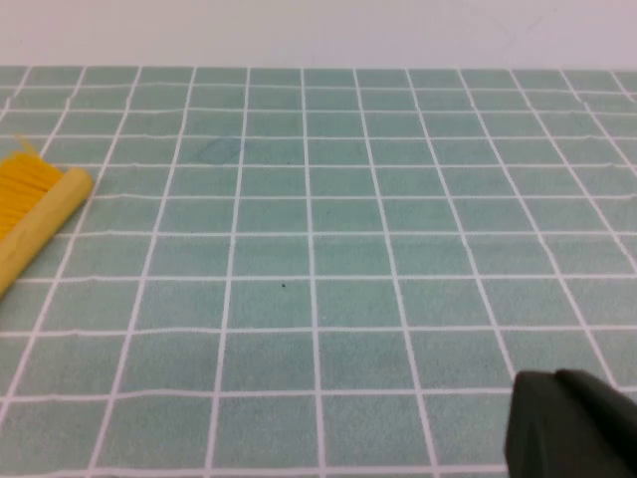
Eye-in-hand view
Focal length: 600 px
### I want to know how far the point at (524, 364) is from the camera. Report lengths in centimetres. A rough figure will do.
30 centimetres

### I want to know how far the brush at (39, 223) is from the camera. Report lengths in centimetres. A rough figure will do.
35 centimetres

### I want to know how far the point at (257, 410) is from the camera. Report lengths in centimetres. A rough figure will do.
28 centimetres

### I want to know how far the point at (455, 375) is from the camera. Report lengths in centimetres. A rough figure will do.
29 centimetres

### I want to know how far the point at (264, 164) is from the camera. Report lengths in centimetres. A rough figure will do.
43 centimetres

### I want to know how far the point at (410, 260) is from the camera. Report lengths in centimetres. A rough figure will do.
36 centimetres

